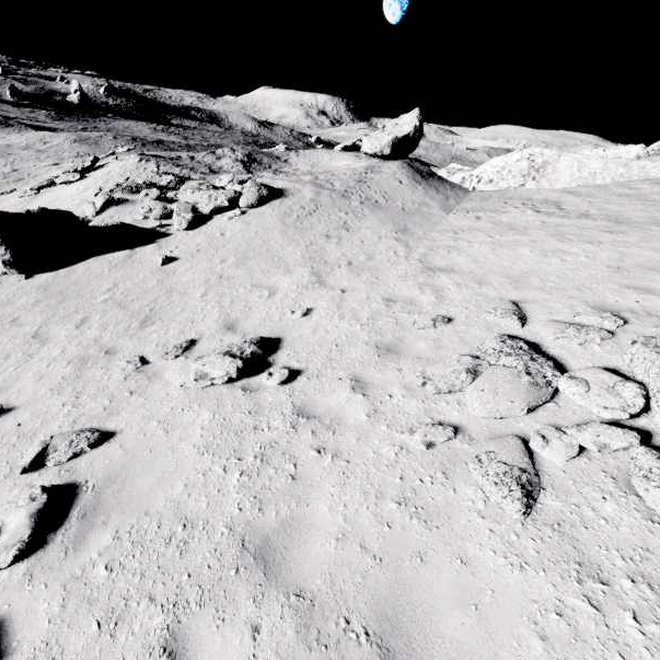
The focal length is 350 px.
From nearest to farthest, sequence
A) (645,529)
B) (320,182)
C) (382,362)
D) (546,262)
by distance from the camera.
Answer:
(645,529) → (382,362) → (546,262) → (320,182)

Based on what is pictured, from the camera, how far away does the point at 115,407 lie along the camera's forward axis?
655 cm

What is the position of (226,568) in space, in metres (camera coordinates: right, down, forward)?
(-1.14, 2.62, 3.78)

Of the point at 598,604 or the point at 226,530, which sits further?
the point at 226,530

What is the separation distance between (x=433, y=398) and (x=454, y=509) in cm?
183

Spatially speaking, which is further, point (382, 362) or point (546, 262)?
point (546, 262)

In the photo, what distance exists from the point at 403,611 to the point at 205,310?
8.39 m

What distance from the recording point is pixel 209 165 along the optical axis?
80.6 feet

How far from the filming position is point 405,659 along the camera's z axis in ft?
9.49

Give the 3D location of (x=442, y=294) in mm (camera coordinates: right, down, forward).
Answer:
(2718, -841, 8486)

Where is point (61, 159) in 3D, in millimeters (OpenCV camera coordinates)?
(-23326, -14829, 30652)

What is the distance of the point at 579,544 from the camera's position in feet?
11.2

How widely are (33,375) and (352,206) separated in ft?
42.3

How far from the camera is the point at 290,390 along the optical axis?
6288 mm

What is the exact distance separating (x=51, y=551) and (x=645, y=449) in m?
7.16

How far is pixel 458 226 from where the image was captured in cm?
1363

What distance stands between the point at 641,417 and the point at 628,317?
2.68 meters

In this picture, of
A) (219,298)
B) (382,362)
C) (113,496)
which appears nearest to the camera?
(113,496)

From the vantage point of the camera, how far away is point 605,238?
32.4 ft

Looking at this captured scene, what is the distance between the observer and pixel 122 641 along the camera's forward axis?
3.36 meters

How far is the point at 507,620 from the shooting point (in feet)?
9.85

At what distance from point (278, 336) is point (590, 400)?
5.75 meters
